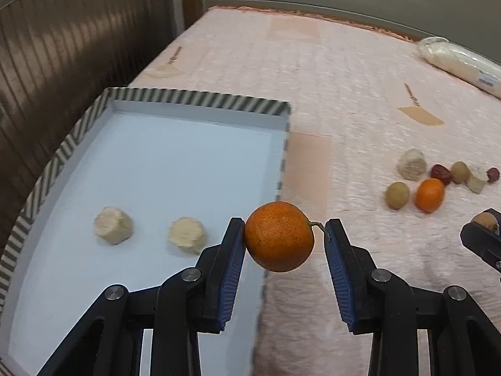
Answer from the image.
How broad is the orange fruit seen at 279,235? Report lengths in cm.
3 centimeters
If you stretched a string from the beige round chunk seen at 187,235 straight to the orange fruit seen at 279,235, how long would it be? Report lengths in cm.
10 centimeters
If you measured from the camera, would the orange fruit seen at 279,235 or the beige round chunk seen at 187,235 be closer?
the orange fruit
